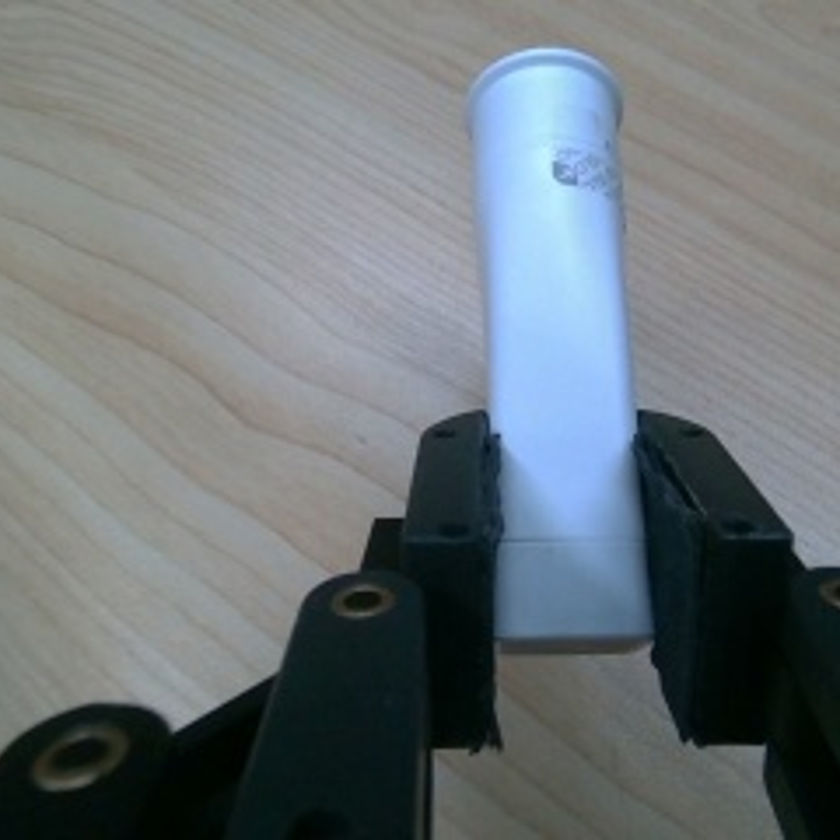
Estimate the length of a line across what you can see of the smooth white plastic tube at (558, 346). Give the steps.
Actual size ≈ 7.0 cm
Edges: (542, 50), (575, 647)
Size in the image = √((575 - 542)² + (647 - 50)²) = 598 px
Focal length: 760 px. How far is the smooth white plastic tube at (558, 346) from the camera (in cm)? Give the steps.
Depth = focal length × actual size / size in the image = 760 × 7.0 / 598 = 8.9 cm
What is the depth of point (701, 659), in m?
0.07
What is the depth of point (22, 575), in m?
0.14
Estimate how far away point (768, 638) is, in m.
0.07
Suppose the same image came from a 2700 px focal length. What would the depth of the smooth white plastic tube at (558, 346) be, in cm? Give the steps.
Depth = focal length × actual size / size in the image = 2700 × 7.0 / 598 = 31.6 cm
